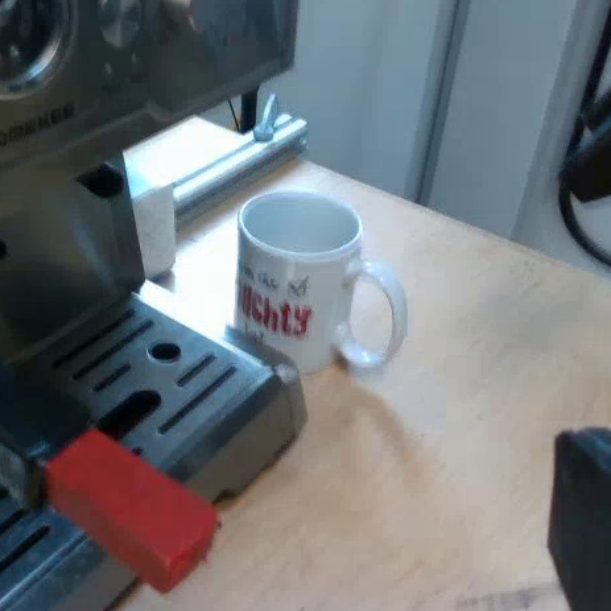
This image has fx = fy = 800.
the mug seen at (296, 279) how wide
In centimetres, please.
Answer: 10.4 cm or so.
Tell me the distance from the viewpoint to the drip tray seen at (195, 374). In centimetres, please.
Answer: I'd say 44.7 cm.
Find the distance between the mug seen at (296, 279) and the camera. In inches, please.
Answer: The mug seen at (296, 279) sits about 19.1 in away.
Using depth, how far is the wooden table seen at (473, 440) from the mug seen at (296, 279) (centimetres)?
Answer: 15.0 cm or so.
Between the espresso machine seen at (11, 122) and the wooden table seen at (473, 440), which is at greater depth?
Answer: That would be the wooden table.
